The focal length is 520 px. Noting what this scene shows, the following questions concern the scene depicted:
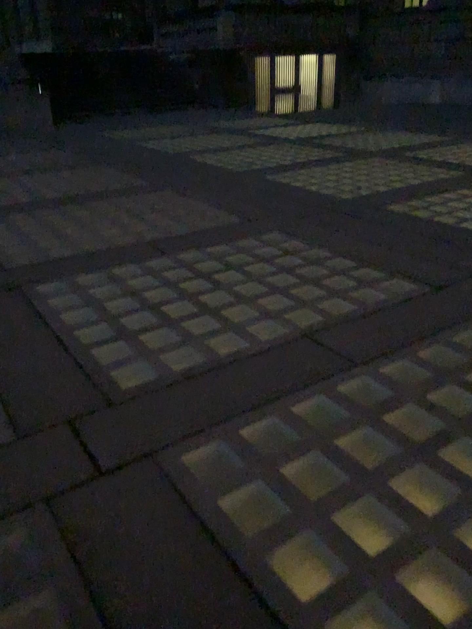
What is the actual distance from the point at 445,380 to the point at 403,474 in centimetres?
70

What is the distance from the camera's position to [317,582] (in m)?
1.51

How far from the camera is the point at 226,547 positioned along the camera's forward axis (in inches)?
63.7

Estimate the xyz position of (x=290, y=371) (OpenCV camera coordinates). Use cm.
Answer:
(27, 31, 258)

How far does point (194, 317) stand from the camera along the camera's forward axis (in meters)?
3.16

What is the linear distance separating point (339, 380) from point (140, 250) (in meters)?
2.34

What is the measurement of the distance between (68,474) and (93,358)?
0.86 m

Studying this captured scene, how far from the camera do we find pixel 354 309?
10.5 ft

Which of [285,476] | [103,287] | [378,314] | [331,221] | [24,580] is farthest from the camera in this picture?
[331,221]

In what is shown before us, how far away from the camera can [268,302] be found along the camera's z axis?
11.0ft

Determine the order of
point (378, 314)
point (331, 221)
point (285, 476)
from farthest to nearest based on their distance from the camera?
1. point (331, 221)
2. point (378, 314)
3. point (285, 476)

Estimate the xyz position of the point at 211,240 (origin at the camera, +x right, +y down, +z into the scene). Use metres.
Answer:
(-0.20, -0.57, 4.47)

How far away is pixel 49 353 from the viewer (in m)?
2.77

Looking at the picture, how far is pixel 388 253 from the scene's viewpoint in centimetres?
413

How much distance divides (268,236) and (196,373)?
7.38 feet

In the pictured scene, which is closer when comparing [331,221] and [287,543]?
[287,543]

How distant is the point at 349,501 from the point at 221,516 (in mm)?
439

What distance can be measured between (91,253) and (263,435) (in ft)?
8.65

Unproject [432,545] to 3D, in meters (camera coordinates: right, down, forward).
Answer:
(0.61, 0.73, 1.61)

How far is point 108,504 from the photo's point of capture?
1.79 meters

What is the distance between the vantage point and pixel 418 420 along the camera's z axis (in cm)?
218

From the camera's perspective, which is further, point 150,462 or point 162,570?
point 150,462

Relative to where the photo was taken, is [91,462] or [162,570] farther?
[91,462]
